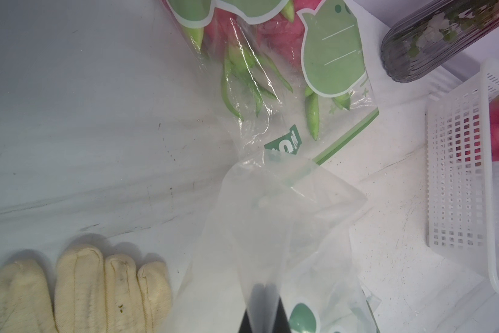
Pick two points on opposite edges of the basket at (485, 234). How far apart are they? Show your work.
True span ~ 32.2 cm
Opposite edges: (481, 66), (497, 292)
Span in the image = sqrt((497 - 481)**2 + (292 - 66)**2) = 227 px
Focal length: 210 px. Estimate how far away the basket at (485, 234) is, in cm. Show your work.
Distance from the camera = focal length * true span / span in the image = 210 * 32.2 / 227 = 29.8 cm
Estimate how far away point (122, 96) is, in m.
0.222
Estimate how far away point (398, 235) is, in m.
0.372
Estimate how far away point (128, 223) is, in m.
0.216
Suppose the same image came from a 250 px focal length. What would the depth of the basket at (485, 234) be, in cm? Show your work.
Distance from the camera = focal length * true span / span in the image = 250 * 32.2 / 227 = 35.5 cm
